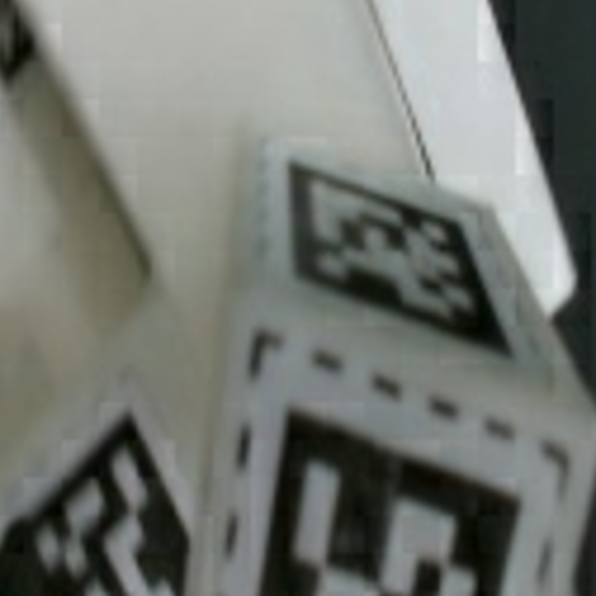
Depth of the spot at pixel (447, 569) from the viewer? 64 mm
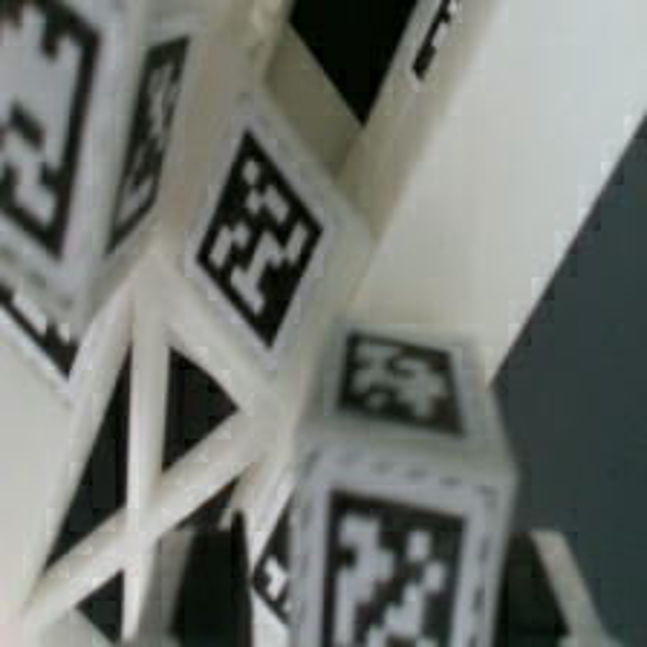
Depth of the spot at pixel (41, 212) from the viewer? 63 mm
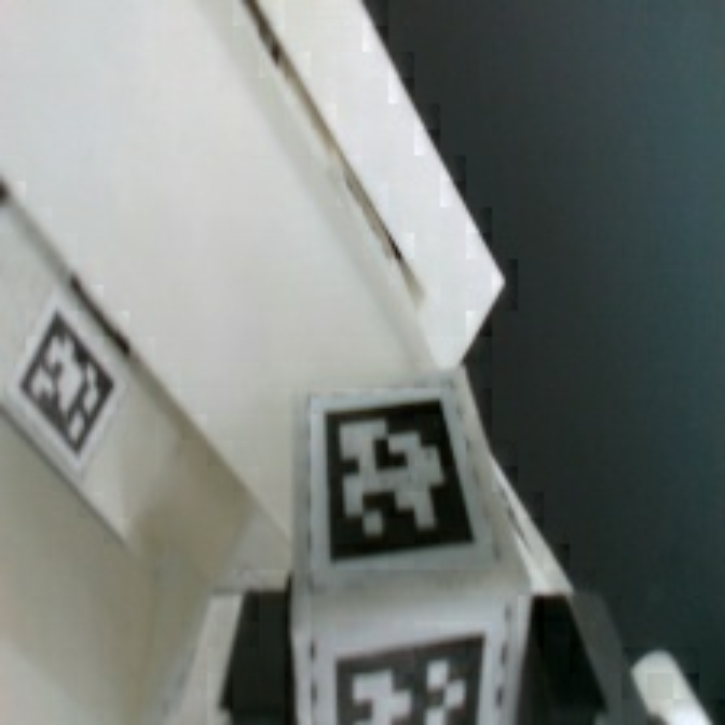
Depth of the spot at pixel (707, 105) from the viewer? 201 mm
